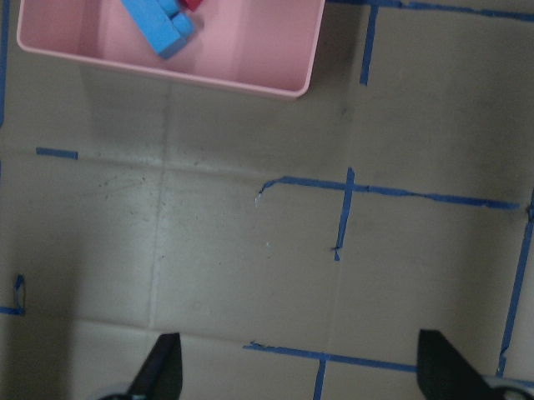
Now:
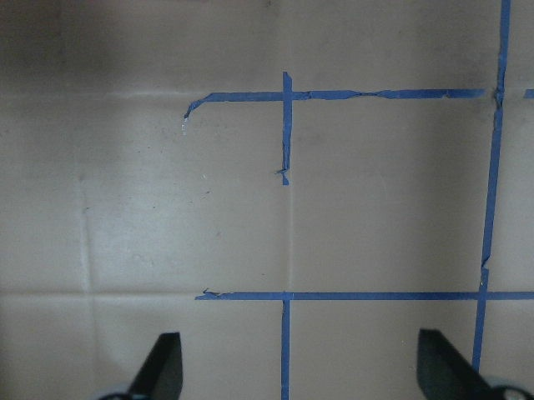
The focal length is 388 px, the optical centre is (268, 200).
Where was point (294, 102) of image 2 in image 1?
[353, 192]
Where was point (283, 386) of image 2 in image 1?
out of view
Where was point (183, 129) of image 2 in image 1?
[256, 202]
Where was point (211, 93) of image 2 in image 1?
[284, 176]
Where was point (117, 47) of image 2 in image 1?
[211, 128]
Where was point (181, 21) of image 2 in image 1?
[268, 114]
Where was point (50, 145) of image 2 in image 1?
[141, 200]
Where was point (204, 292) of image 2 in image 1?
[251, 343]
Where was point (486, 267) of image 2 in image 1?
[504, 355]
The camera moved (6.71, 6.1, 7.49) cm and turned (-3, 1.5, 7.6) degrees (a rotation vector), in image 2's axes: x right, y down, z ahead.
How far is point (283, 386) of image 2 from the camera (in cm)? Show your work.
Match in image 1: out of view, so can't triangulate
Depth by eye ≈ 50.1 cm
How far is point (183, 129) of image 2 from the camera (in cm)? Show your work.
Match in image 1: (256, 202)
Lens distortion: small
Without the rotation = (256, 202) rotated by (3, -1.5, -7.6) degrees = (245, 184)
Shift in x = 245 - 183 = 62 px
Pixels from centre = 245 - 268 = -23 px
Depth = (focal length · move right - pixels from centre · move ahead) / shift = (388 · 6.71 - (-23) · 7.49) / 62 = (2603.48 - (-172.27)) / 62 = 2775.75 / 62 = 44.8 cm
